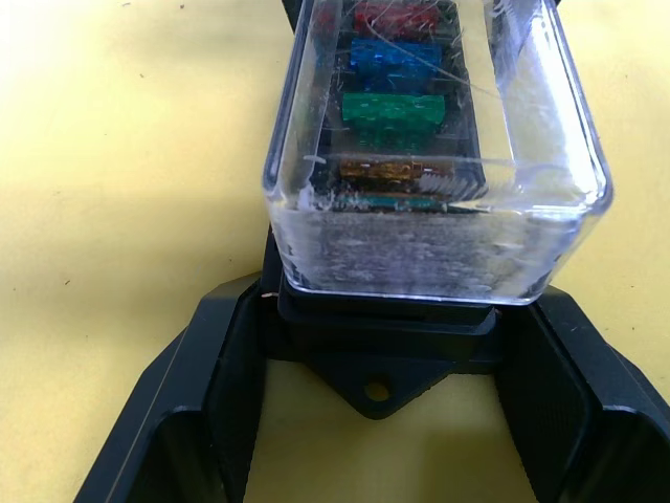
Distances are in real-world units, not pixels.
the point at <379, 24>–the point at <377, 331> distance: 6 cm.
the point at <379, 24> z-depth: 9 cm.
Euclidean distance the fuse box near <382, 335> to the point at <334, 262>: 2 cm.
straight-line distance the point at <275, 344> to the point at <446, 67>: 6 cm.
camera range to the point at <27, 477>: 8 cm.
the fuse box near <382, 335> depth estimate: 7 cm.
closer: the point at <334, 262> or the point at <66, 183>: The point at <334, 262>.
